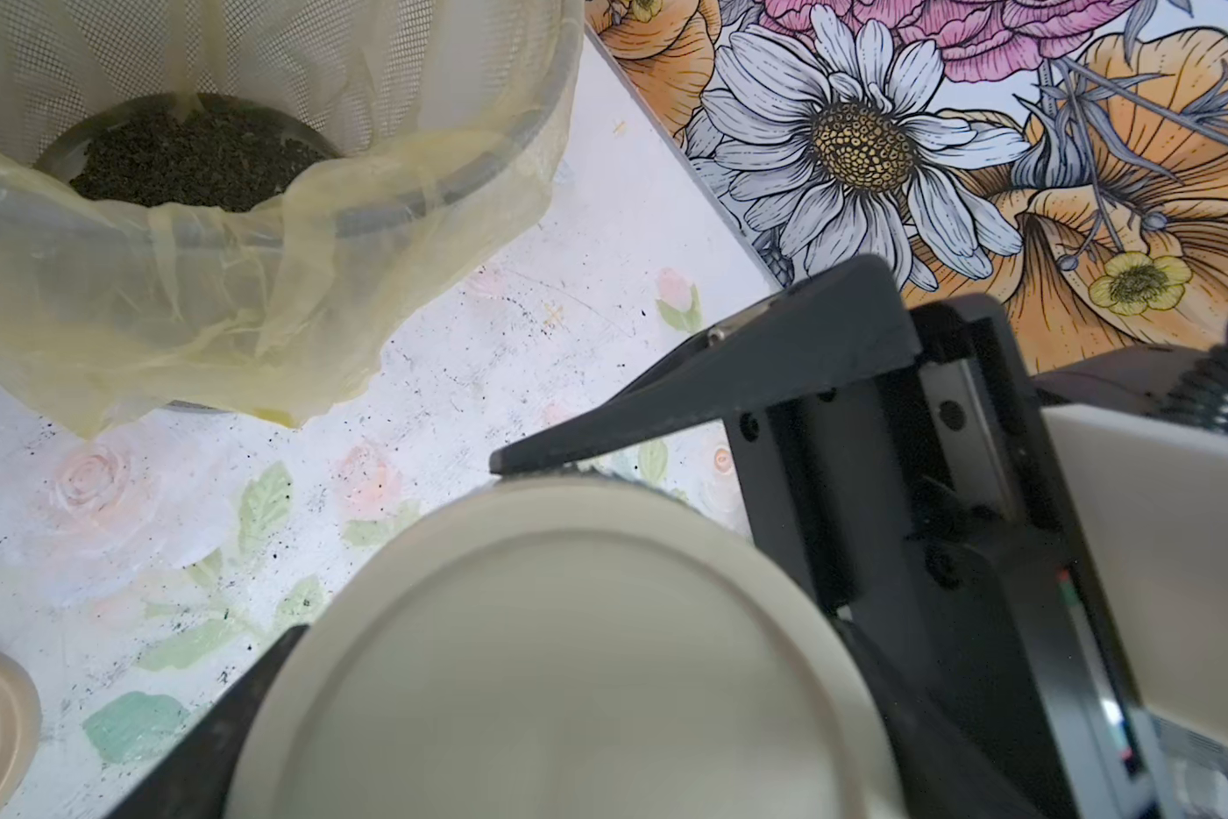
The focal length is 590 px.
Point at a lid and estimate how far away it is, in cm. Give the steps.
Position in the image: (571, 687)
Endpoints: (280, 673), (858, 673)
Span in the image = 858 - 280 = 578 px
Real span ≈ 7.1 cm
Distance = focal length × real span / span in the image = 590 × 7.1 / 578 = 7.2 cm
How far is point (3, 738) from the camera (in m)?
0.28
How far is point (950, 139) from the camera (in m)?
0.55
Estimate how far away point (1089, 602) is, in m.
0.10
